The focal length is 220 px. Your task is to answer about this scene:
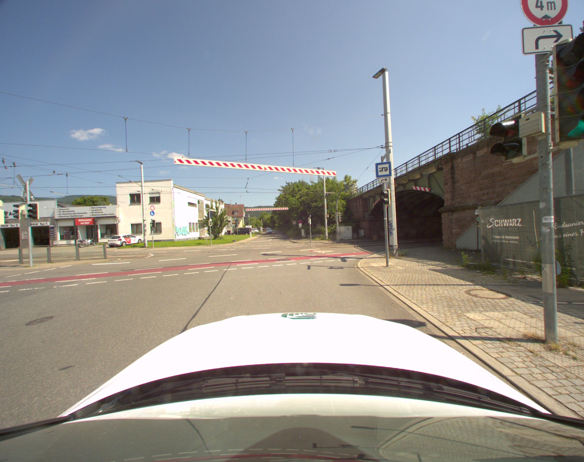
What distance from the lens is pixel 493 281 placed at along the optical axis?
555 cm

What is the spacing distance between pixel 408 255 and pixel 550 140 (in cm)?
981

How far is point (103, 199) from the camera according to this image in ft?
208

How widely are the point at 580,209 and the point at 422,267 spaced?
4.10 metres

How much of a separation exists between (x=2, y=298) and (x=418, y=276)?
11.4 m

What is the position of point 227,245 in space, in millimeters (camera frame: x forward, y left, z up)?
(26702, 8338, -1861)

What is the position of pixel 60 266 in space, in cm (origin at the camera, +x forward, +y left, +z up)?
(1124, 1214, -187)

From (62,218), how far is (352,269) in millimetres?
42316

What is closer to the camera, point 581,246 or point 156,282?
point 581,246

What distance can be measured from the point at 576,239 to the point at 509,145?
141 inches

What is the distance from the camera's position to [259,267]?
9374 mm

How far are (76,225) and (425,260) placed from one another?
42709 millimetres

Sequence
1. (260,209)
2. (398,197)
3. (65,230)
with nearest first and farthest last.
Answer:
(398,197)
(260,209)
(65,230)

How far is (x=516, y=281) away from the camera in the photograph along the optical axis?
5.38 metres

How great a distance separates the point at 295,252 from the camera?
48.0 ft

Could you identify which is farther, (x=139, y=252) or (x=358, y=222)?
(x=358, y=222)

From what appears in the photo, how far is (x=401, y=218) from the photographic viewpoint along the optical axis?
29947 mm

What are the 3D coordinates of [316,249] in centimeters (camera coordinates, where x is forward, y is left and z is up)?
(1614, -151, -146)

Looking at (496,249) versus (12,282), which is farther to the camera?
(12,282)

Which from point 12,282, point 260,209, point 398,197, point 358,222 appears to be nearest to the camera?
point 12,282

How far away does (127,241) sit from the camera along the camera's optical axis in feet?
90.1

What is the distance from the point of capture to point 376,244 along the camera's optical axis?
18741 millimetres

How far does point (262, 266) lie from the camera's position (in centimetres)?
973
